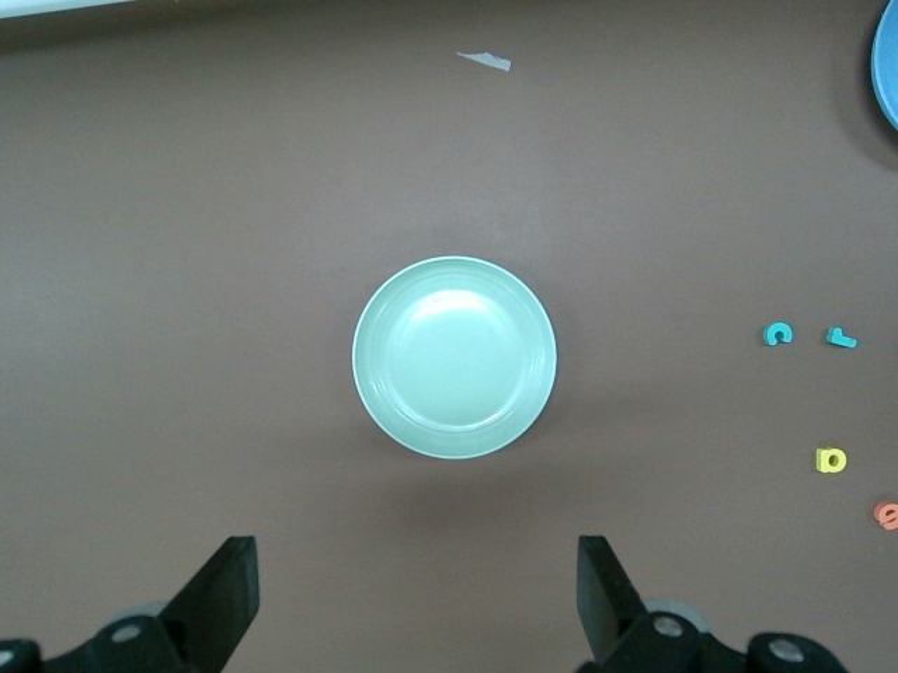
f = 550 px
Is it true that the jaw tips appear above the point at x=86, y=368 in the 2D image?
No.

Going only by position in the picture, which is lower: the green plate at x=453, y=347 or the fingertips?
In the picture, the fingertips appear lower than the green plate at x=453, y=347.

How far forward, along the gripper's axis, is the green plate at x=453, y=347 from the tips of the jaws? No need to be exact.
38 centimetres more.

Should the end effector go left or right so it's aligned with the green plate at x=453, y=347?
Hmm, right.

